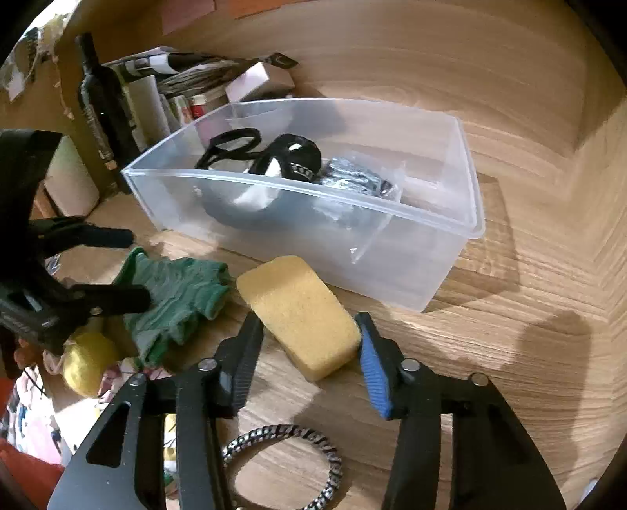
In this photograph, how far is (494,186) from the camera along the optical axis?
0.199 metres

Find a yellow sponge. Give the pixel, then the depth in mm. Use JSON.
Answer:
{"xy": [298, 314], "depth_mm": 105}

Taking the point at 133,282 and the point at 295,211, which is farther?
the point at 133,282

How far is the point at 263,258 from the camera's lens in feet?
0.546

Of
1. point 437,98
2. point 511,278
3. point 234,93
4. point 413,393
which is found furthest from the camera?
point 234,93

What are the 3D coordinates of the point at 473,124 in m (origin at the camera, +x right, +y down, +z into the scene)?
(0.219, -0.177, 0.224)

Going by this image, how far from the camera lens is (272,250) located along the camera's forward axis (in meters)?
0.154

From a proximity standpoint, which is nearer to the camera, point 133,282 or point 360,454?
point 360,454

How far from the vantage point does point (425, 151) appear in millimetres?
192

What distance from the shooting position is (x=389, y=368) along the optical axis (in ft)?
0.245

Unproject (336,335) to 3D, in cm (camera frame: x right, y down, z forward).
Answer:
(1.3, 3.3, 9.9)

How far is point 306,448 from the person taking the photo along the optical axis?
8.8 cm

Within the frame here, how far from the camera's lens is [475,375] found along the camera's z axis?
64 millimetres

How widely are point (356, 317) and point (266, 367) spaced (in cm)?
5.5

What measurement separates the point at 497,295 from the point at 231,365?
163mm

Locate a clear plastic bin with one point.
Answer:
[443,267]

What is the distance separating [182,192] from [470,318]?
0.202 m

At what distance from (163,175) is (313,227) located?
10.7 centimetres

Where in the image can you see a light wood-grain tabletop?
(510, 353)

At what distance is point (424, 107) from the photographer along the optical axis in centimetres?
24.4
